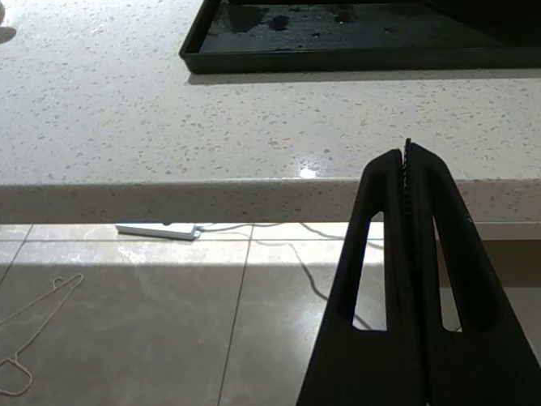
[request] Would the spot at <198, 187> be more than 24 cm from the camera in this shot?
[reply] Yep.
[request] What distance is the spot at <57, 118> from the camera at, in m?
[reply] Around 0.379 m.
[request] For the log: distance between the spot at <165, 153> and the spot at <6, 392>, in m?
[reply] Just about 1.070 m.
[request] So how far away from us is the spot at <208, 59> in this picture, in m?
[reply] 0.376 m from the camera.
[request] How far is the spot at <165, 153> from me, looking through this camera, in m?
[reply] Looks like 0.337 m.
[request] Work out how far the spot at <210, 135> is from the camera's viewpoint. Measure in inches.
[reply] Roughly 13.4 in.
